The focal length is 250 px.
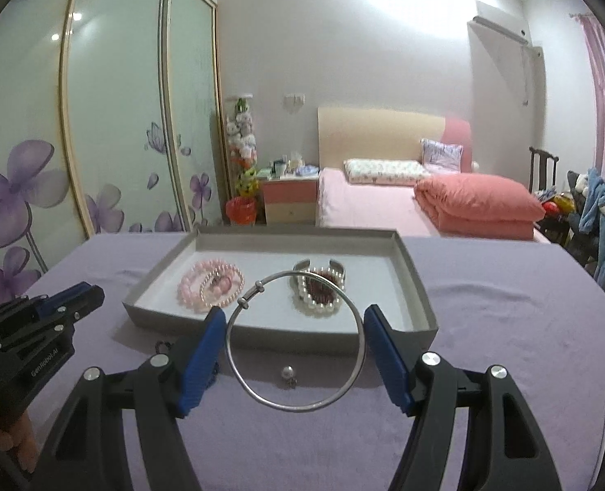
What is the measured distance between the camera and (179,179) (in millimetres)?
1460

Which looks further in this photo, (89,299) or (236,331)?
(236,331)

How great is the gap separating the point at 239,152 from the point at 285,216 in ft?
2.194

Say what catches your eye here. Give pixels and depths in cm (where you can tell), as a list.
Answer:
- tray (280,338): 20.5 cm
- thin silver bangle (296,406)

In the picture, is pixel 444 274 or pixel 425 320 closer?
pixel 425 320

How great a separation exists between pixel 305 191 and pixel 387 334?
1.912 metres

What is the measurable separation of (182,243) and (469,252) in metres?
0.473

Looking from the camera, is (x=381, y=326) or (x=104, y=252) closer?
(x=381, y=326)

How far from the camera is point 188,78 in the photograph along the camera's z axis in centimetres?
138.2

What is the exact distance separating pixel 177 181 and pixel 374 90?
1.743 m

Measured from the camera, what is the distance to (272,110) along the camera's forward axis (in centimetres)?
197.7

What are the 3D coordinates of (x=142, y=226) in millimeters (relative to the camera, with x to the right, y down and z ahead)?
(-859, -104, 1160)

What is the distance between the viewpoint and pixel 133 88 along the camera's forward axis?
900mm

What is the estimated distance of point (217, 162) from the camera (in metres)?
2.045

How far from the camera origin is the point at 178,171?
1.427 m

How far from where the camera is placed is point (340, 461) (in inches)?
4.91

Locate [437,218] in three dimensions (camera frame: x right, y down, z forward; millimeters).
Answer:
(694, -138, 1158)

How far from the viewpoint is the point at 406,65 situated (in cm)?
165.7
